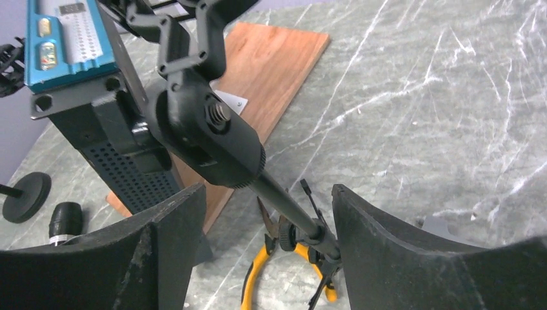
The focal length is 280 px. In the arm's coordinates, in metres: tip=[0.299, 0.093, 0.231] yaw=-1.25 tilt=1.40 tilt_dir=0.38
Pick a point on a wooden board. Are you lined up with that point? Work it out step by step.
Wooden board: at (272, 53)
Going straight down, the gripper lands at: (267, 188)
Offset right in the image ~ -0.080 m
Offset up in the image ~ 0.359 m
Image right, in the arm's axes = (cos(yaw), sin(yaw)) = (cos(-1.25), sin(-1.25)) = (0.315, -0.949)
Image up, in the arm's axes = (-sin(yaw), cos(yaw)) = (0.949, 0.315)
Move = offset right * image right + offset up * image up = -0.080 * (0.315, -0.949) + 0.359 * (0.949, 0.315) = (0.315, 0.189) m
New position = tip + move = (0.299, 0.093) + (0.315, 0.189) = (0.614, 0.282) m
Length of the move = sqrt(0.315**2 + 0.189**2) = 0.367 m
Lined up (within 0.02 m)? 0.367 >= 0.02, so no
